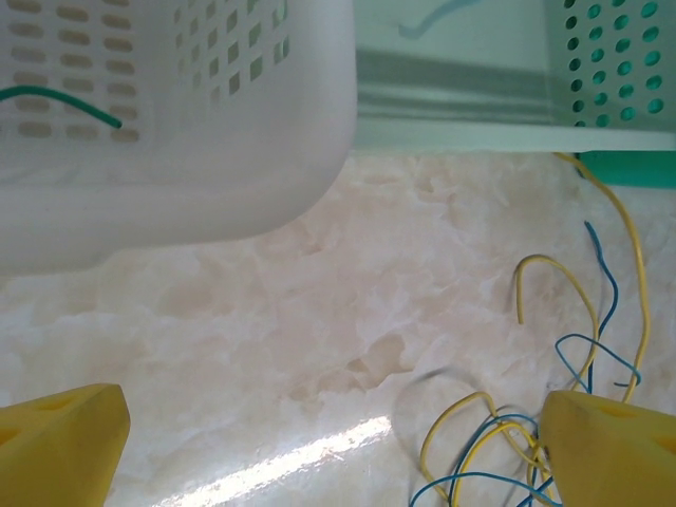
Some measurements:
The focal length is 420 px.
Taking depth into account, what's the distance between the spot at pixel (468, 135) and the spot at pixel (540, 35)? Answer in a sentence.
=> It's about 214 millimetres.
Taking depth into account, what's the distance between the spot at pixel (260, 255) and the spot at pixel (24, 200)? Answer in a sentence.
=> It's about 132 millimetres.
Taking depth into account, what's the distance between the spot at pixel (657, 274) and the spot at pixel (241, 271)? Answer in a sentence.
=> It's about 396 millimetres.
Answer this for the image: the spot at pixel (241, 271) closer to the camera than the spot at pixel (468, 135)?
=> No
